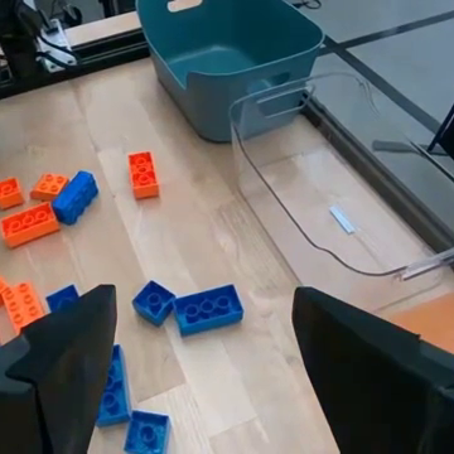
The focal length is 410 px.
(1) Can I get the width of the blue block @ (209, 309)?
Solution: Looks like 3.7 cm.
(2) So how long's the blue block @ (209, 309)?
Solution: About 6.4 cm, I think.
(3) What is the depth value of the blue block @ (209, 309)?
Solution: Around 40.8 cm.
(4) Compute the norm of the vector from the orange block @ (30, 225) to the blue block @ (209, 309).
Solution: 23.4 cm
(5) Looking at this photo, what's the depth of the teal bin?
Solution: Approximately 71.1 cm.
